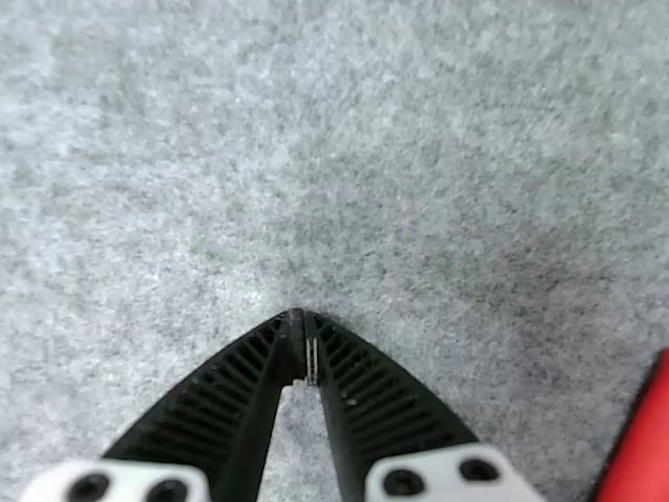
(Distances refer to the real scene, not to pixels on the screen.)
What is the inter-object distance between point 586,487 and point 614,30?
0.407ft

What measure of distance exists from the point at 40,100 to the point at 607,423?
16.5 cm

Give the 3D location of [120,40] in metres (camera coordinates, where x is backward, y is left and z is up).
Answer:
(-0.101, 0.042, 0.043)

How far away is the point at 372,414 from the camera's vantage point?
3.47 inches

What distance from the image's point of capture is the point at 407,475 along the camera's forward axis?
0.07 metres

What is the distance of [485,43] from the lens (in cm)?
10.1

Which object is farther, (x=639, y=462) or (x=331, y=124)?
(x=639, y=462)

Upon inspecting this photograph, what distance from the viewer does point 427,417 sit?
0.09m

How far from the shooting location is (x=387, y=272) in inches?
4.63

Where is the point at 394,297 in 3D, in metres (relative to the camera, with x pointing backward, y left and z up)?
(-0.120, -0.018, -0.013)

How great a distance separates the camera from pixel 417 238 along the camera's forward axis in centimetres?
11.5

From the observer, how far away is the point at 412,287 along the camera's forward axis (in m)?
0.12

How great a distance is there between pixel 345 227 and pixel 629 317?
0.253 ft

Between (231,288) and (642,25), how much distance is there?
0.11 meters

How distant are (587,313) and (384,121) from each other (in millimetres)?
72

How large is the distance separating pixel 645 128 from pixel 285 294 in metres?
0.09

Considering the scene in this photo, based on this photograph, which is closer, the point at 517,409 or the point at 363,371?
the point at 363,371

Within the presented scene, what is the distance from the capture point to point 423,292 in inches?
4.70

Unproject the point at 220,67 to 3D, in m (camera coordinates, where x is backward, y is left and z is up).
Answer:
(-0.102, 0.022, 0.038)

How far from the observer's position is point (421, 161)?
10.9cm

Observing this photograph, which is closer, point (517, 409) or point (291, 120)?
point (291, 120)
